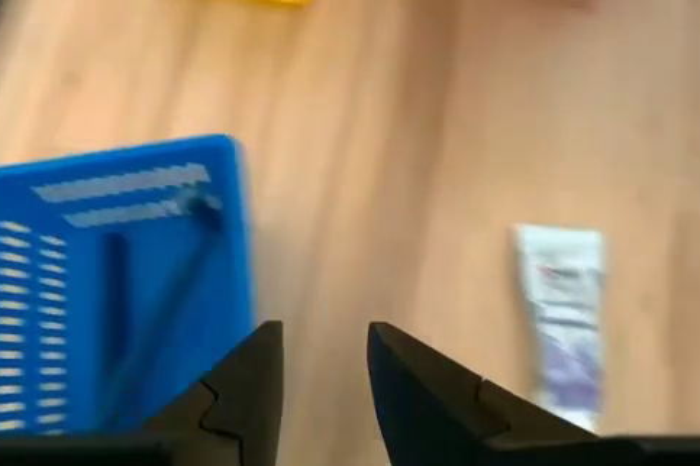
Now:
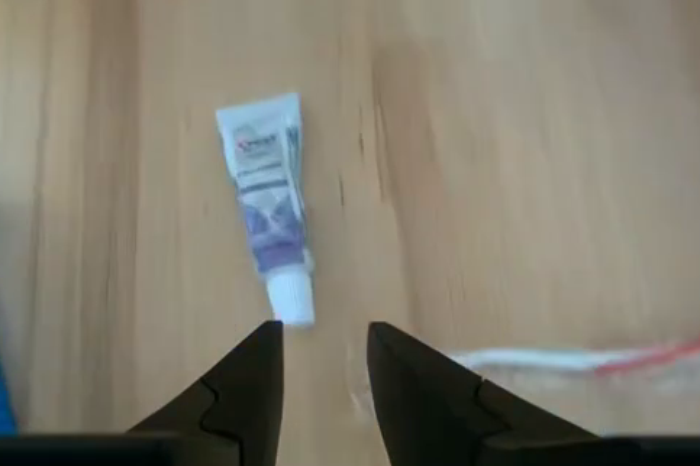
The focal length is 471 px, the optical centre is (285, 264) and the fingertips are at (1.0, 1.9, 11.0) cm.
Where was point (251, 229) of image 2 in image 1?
[551, 361]
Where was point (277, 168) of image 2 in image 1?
[582, 309]
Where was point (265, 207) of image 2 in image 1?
[567, 345]
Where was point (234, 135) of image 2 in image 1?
[535, 257]
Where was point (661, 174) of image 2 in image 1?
out of view
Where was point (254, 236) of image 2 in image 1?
[552, 369]
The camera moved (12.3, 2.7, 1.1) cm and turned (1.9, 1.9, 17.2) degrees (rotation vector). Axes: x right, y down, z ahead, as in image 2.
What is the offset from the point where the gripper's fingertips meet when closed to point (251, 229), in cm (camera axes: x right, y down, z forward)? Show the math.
Same point in image 1: (551, 361)
Lens distortion: small
Corrected for the turn = (551, 361) rotated by (-1.9, -1.9, -17.2) degrees = (551, 295)
Disparity in x = 551 - 251 = 300 px
Pixels from centre = 551 - 285 = 266 px
Depth = (focal length * move right - pixels from centre * move ahead) / disparity = (471 * 12.3 - 266 * 1.1) / 300 = (5793.3 - 292.6) / 300 = 5500.7 / 300 = 18.3 cm
Right of the camera = (x - centre x) * depth / focal length = (251 - 285) * 18.3 / 471 = -1.3 cm
Down from the camera = (y - centre y) * depth / focal length = (229 - 264) * 18.3 / 471 = -1.4 cm
From the fingertips = (right, down, depth) - fingertips = (-1.3, -1.4, 18.3) - (1.0, 1.9, 11.0) = (-2.3, -3.3, 7.3) cm
Between the fingers? no
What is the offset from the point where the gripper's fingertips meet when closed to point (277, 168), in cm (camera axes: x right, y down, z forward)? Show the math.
Same point in image 1: (582, 309)
Lens distortion: small
Corrected for the turn = (582, 309) rotated by (-1.9, -1.9, -17.2) degrees = (563, 238)
Disparity in x = 563 - 277 = 286 px
Pixels from centre = 563 - 285 = 278 px
Depth = (focal length * move right - pixels from centre * move ahead) / disparity = (471 * 12.3 - 278 * 1.1) / 286 = (5793.3 - 305.8) / 286 = 5487.5 / 286 = 19.2 cm
Right of the camera = (x - centre x) * depth / focal length = (277 - 285) * 19.2 / 471 = -0.3 cm
Down from the camera = (y - centre y) * depth / focal length = (168 - 264) * 19.2 / 471 = -3.9 cm
From the fingertips = (right, down, depth) - fingertips = (-0.3, -3.9, 19.2) - (1.0, 1.9, 11.0) = (-1.3, -5.8, 8.2) cm
Between the fingers? no
